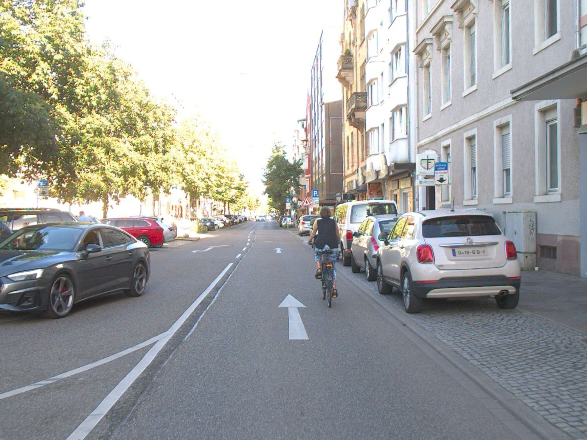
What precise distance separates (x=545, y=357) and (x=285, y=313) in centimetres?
439

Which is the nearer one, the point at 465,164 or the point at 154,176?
the point at 465,164

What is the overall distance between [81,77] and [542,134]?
51.0 ft

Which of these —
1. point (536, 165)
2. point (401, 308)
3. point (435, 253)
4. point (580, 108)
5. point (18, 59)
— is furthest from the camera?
point (18, 59)

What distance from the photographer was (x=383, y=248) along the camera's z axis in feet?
41.8

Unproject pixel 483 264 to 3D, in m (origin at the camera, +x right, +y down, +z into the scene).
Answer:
(2.87, 0.64, 9.76)

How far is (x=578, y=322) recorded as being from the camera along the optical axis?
8663 mm

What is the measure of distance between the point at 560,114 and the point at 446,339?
8804mm

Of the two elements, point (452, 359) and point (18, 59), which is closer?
point (452, 359)

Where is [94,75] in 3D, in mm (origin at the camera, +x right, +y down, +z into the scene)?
(-7001, -4866, 22603)

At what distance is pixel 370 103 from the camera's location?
41198 mm

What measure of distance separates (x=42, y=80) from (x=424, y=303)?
15.8 m

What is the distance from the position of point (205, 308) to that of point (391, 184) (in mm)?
25879

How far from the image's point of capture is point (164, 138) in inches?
1560

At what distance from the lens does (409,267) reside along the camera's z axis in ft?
34.9

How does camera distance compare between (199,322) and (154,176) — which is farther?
(154,176)

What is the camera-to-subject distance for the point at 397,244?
11.3m

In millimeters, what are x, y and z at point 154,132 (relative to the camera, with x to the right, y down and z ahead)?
(-8286, -4951, 38303)

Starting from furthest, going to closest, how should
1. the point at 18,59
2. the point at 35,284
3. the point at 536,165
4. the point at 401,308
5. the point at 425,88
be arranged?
the point at 425,88, the point at 18,59, the point at 536,165, the point at 401,308, the point at 35,284

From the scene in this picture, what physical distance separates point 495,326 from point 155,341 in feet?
14.6

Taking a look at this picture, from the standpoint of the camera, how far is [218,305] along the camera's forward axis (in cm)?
1107

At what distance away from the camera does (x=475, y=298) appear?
1141 centimetres

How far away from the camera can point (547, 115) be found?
15.8m
